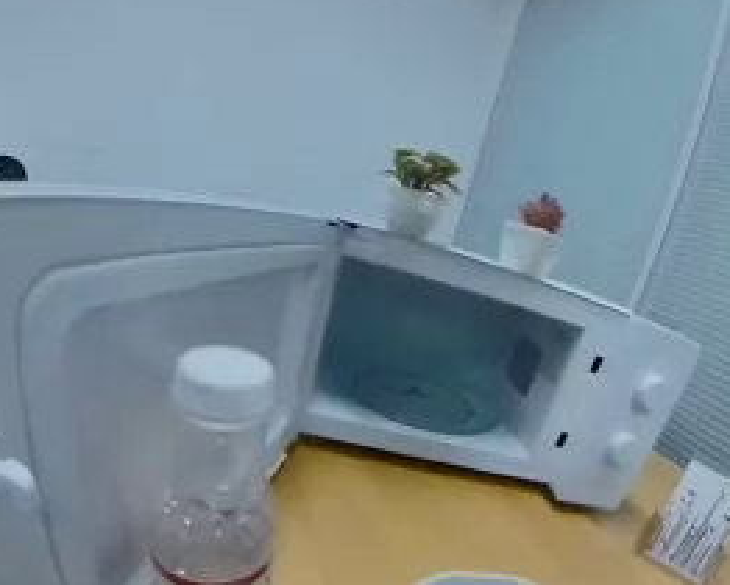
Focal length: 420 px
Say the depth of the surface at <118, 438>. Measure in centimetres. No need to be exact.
16 centimetres
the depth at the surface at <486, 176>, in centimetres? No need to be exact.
200 centimetres
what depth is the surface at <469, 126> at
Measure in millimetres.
2078 millimetres
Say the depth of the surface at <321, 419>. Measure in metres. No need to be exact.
0.46 metres
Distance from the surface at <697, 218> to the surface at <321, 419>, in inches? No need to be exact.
45 inches
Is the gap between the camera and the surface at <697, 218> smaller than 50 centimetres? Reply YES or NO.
NO
